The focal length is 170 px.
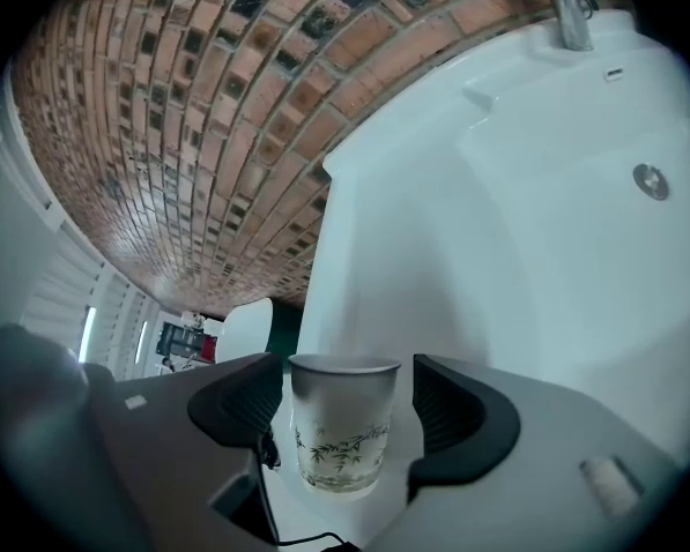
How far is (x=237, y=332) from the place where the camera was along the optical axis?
4.468 feet

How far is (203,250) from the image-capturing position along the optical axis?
70.7 centimetres

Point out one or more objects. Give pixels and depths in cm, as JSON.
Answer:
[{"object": "cup", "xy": [341, 423], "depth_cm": 7.0}]

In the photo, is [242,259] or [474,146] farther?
[242,259]

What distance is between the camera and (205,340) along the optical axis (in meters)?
2.456

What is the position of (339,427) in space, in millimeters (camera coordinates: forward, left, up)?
(70, 3, -75)

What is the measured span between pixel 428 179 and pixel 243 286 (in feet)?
4.174

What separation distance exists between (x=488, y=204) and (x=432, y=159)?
9.9 cm

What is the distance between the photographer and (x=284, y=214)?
0.483m

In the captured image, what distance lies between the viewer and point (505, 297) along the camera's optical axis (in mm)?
86

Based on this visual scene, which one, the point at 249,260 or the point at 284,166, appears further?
the point at 249,260

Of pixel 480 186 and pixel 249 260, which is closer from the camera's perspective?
pixel 480 186

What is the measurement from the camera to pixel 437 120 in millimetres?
167

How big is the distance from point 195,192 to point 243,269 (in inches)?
20.60

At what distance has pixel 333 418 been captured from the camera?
0.231ft

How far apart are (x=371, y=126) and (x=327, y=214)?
174 millimetres

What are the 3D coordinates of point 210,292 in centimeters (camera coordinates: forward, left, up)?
(140.5, 126.8, -16.7)

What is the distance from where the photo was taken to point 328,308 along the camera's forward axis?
0.599 feet
